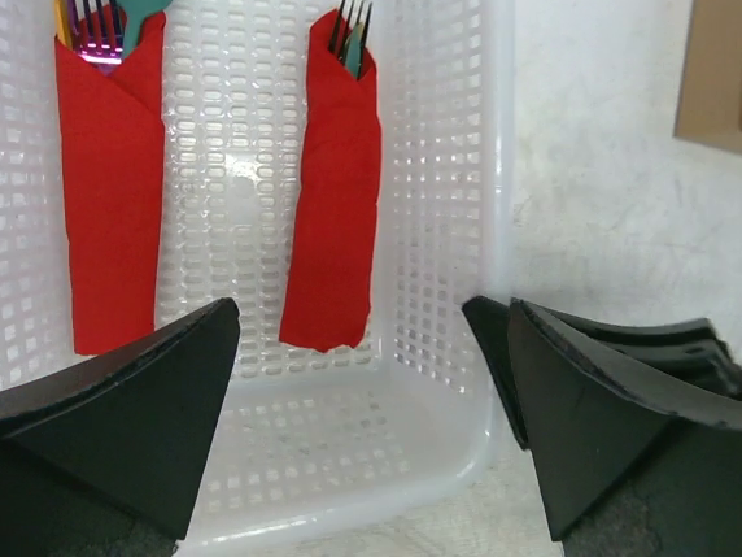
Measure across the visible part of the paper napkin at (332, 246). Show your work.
Real size ≈ 17.4 cm
Endpoints: (321, 351), (350, 75)
Apparent size = √((350 - 321)² + (351 - 75)²) = 278 px
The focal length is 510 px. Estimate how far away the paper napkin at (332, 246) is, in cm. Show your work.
Distance = focal length · real size / apparent size = 510 · 17.4 / 278 = 31.9 cm
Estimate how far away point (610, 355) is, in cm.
10.0
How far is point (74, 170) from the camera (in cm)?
27.2
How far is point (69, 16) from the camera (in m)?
0.272
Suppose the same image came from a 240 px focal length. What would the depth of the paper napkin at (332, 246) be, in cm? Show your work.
Distance = focal length · real size / apparent size = 240 · 17.4 / 278 = 15.0 cm
